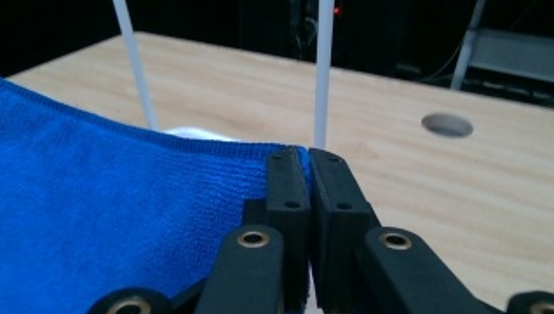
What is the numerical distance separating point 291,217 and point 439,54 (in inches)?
79.53

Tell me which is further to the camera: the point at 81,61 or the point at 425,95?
the point at 81,61

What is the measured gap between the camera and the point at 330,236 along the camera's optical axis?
0.077 m

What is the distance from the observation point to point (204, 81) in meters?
0.496

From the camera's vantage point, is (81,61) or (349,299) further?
(81,61)

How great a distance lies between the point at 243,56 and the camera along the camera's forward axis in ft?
1.859

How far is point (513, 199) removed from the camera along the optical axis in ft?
0.976

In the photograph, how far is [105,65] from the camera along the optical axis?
0.550 m

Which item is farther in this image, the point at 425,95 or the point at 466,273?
the point at 425,95

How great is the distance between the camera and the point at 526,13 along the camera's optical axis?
1.582 meters

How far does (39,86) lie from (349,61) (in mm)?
1805

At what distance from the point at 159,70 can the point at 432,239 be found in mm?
421

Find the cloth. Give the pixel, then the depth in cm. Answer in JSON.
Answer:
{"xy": [51, 220], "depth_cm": 17.6}

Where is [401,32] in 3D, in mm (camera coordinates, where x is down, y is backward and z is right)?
(-480, -1477, 480)

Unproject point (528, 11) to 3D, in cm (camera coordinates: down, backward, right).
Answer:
(-60.3, -159.0, 104.3)

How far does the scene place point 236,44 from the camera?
1.823m

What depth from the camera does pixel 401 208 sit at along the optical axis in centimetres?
29.1

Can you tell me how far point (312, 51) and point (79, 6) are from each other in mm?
1040
